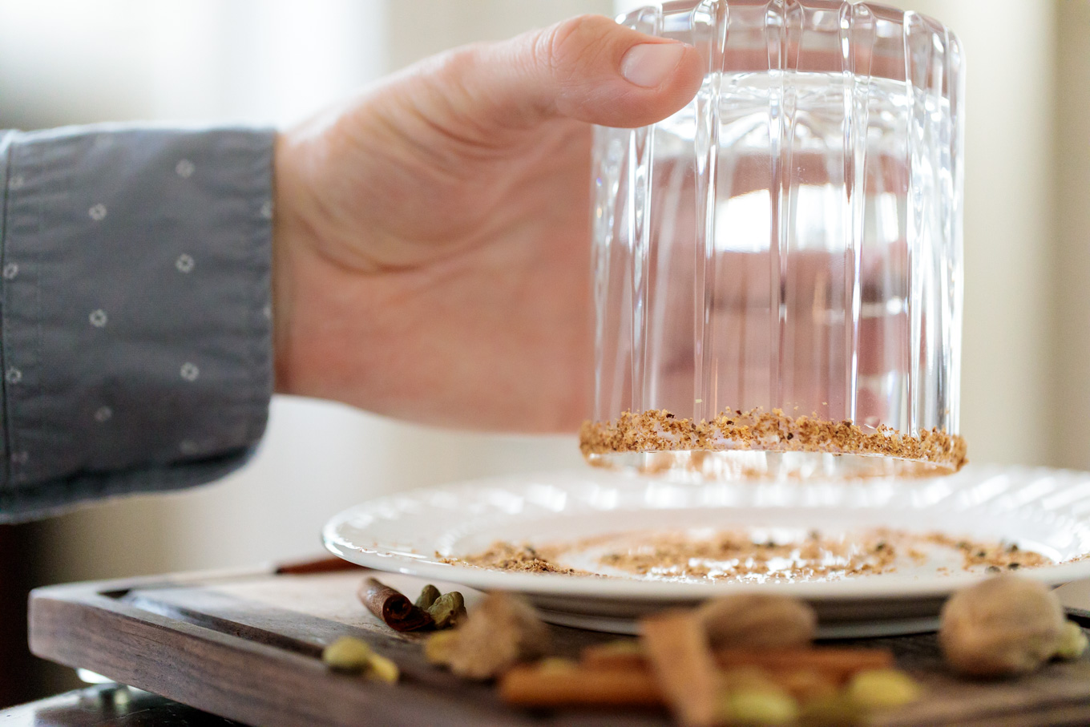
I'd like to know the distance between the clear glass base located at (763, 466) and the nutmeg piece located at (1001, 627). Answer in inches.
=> 5.2 in
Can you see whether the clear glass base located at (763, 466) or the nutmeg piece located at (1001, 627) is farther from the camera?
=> the clear glass base
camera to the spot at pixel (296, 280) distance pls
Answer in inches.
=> 16.8 in
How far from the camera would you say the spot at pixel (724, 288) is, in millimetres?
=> 303 mm
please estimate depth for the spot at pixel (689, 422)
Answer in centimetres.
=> 29.8 cm
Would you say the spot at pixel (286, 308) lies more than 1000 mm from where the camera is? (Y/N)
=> N
